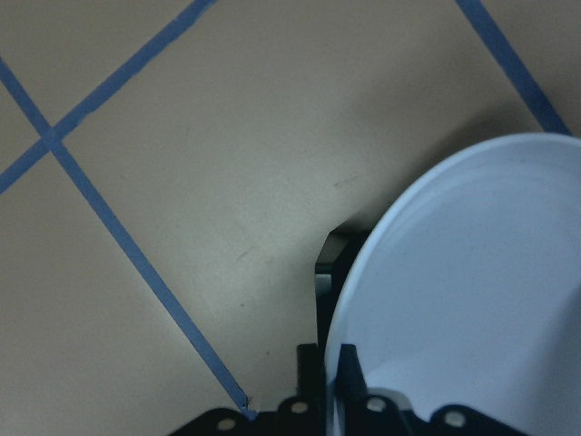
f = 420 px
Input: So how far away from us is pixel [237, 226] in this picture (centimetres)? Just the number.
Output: 25.1
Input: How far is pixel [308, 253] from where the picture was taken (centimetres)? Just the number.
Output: 24.7
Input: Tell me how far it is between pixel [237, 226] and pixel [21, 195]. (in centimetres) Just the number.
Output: 14.4
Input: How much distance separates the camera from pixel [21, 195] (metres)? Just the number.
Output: 0.270
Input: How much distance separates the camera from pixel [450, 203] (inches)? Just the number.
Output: 8.0
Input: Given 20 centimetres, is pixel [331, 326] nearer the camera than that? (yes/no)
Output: Yes.
